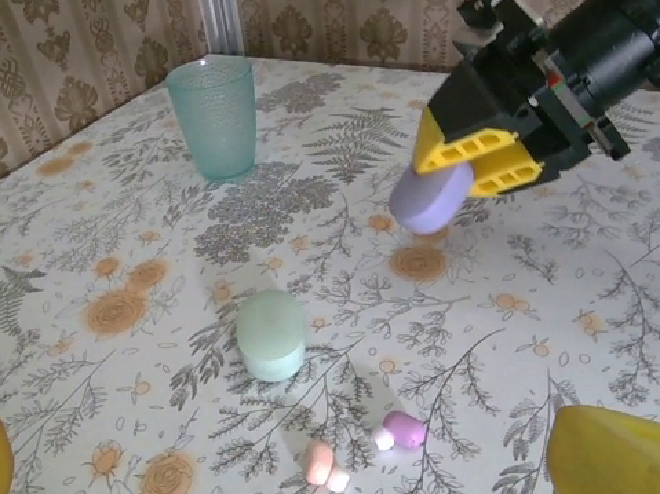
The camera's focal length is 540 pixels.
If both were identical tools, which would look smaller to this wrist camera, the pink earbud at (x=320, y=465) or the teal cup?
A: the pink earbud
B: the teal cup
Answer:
B
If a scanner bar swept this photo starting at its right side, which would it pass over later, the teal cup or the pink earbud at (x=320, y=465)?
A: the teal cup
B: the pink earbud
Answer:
A
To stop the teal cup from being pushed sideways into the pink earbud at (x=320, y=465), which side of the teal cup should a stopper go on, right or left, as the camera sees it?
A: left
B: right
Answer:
B
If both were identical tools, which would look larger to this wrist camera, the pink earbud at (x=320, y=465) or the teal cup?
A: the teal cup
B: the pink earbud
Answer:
B
